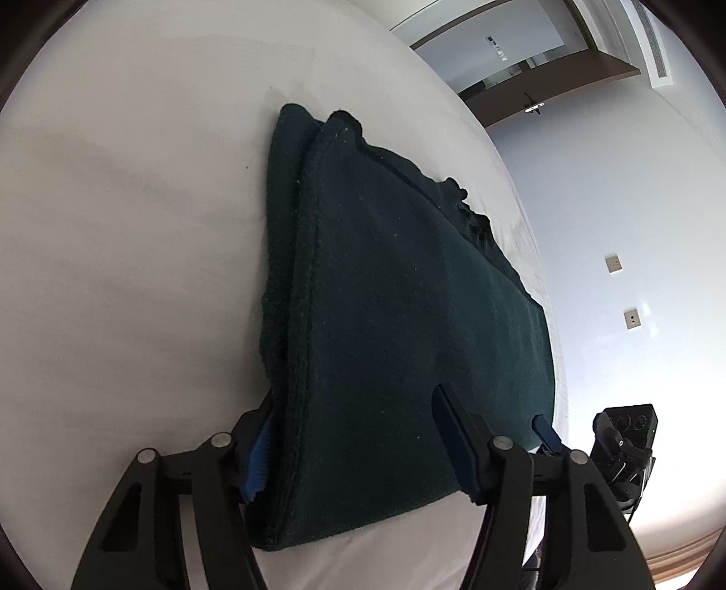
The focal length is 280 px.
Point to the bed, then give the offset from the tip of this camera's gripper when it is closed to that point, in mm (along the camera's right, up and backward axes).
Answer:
(136, 227), offset (-75, 63, 64)

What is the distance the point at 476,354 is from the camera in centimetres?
18.0

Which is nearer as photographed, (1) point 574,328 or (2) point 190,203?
(2) point 190,203

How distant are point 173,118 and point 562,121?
1960 mm

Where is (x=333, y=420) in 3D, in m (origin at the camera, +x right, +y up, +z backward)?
(-0.011, -0.040, -0.097)

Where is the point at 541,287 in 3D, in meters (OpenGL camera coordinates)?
(0.362, 0.049, -0.483)

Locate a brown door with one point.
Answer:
(545, 86)

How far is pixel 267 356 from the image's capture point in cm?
9.4

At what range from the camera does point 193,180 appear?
0.285ft

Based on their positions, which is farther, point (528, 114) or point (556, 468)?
point (528, 114)

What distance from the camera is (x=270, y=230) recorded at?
108 mm

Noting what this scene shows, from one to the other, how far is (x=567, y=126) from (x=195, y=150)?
1923 mm

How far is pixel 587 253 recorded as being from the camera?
0.997 metres

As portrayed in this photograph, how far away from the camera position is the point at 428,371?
0.137 meters

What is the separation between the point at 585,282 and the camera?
39.43 inches

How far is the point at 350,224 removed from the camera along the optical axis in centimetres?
12.2

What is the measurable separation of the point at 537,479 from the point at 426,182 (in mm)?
208

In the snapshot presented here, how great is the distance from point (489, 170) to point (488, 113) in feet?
4.852
